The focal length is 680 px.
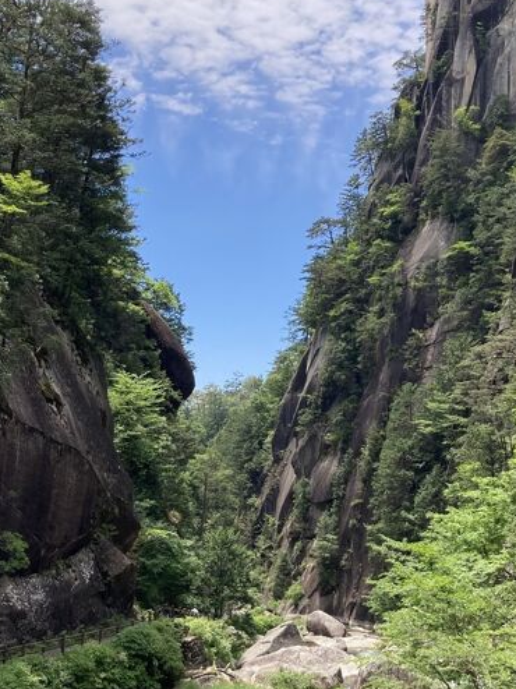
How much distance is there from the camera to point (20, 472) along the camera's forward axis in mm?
23124

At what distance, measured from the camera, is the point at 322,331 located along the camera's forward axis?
72.6m

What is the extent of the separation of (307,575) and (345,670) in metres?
32.3

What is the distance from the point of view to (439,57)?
71.2m

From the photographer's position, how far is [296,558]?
62.8m

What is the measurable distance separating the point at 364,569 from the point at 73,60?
39.7 metres

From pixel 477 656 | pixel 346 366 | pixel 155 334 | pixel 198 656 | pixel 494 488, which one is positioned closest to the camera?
pixel 477 656

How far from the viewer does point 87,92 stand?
3117 cm

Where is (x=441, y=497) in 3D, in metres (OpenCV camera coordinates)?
(11.99, 10.08, 44.36)

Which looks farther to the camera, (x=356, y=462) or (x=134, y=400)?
(x=356, y=462)

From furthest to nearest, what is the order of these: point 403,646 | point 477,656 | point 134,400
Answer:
1. point 134,400
2. point 403,646
3. point 477,656

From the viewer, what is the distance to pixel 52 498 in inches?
974

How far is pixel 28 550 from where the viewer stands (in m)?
23.6

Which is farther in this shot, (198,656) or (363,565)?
(363,565)

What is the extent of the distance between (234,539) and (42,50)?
29727 mm

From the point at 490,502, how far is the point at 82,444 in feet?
51.2

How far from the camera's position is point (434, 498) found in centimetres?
4475

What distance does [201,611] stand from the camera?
42.5 metres

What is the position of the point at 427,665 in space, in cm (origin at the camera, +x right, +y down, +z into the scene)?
(317, 603, 1239)

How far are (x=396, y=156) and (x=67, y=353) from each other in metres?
53.8

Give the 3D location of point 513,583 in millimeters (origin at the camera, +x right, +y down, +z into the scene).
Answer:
(4188, 3933, 10993)

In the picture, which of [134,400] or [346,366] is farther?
[346,366]

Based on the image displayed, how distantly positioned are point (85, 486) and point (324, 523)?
35038 mm
